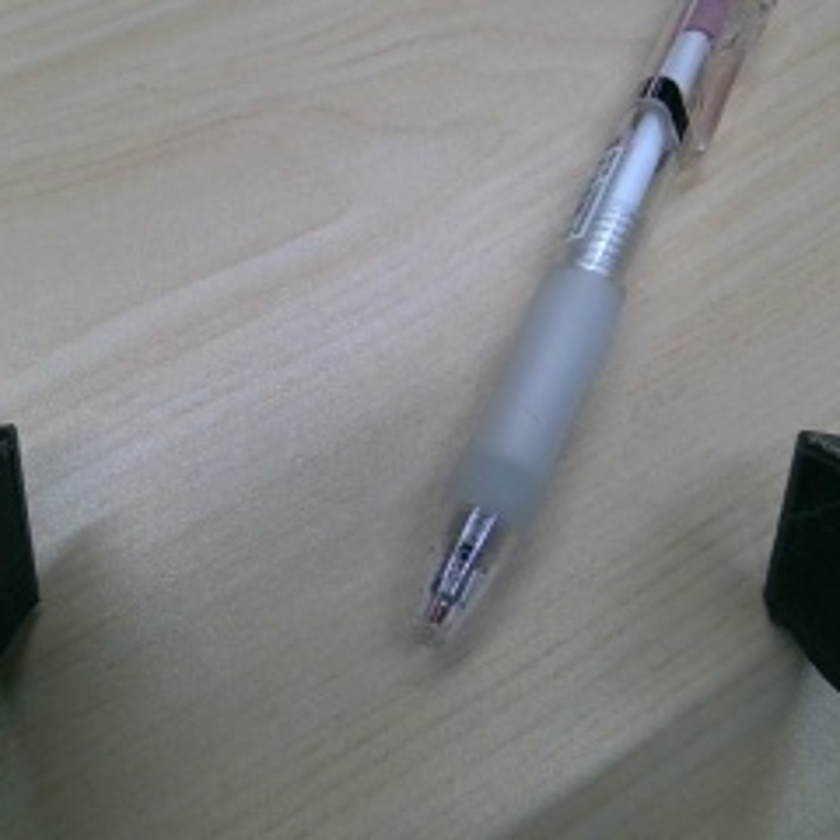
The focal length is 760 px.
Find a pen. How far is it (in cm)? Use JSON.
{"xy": [509, 456], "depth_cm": 9.5}
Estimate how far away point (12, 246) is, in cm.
12.2
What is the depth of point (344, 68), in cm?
14.0
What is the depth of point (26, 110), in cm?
13.6
